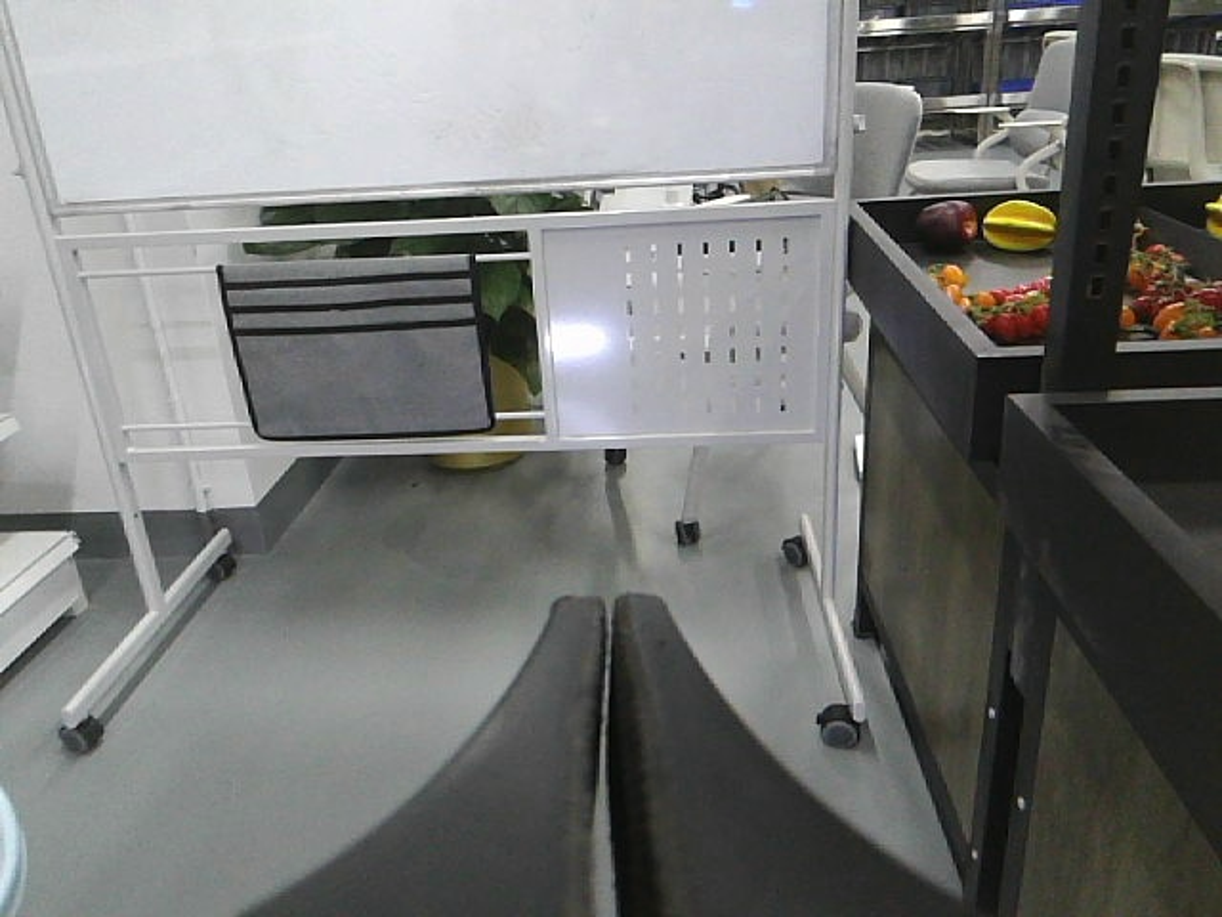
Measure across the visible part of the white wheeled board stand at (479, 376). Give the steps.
Actual span ~ 120.7 cm
Endpoints: (83, 376), (839, 376)
Apparent span = 839 - 83 = 756 px
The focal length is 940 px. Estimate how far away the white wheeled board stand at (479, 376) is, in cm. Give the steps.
Distance from the camera = focal length * actual span / apparent span = 940 * 120.7 / 756 = 150.1 cm
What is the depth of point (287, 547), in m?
2.106
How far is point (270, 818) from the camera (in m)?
1.362
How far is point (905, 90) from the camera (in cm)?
183.7
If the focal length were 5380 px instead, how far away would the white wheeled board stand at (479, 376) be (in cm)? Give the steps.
Distance from the camera = focal length * actual span / apparent span = 5380 * 120.7 / 756 = 858.9 cm
